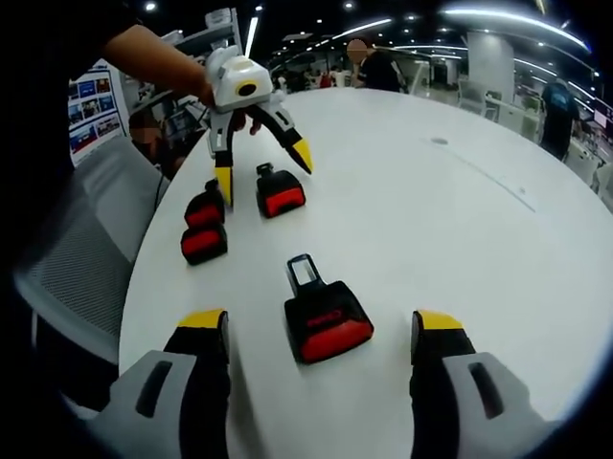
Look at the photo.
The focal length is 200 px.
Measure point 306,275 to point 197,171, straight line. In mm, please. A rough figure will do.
Around 409 mm

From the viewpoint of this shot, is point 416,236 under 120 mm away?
No

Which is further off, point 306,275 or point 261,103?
Point 261,103

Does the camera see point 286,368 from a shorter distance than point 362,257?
Yes

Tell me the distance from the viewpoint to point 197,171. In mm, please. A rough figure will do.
Around 413 mm

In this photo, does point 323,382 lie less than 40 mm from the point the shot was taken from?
No

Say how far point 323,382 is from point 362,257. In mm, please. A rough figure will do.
Around 107 mm

